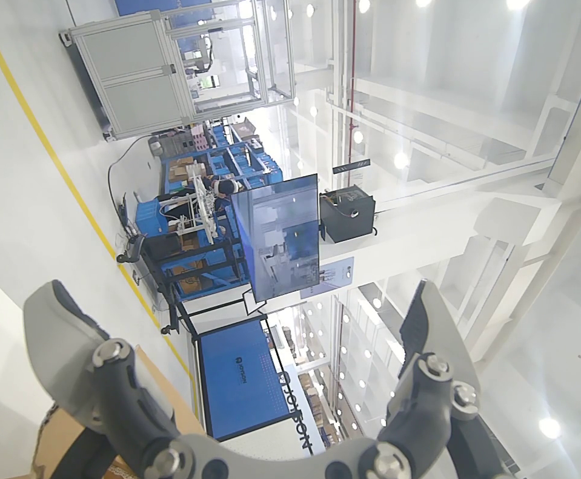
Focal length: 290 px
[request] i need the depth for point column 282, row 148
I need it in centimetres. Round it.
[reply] It's about 701 cm away.
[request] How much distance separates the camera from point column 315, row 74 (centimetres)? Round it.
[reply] The camera is 704 cm from point column 315, row 74.
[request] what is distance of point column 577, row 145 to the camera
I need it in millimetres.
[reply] Close to 3330 mm.
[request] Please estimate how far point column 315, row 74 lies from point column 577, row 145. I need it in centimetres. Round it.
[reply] Looks like 535 cm.
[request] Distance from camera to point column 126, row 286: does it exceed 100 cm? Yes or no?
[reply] Yes
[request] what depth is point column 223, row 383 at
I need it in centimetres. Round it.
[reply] Looks like 287 cm.
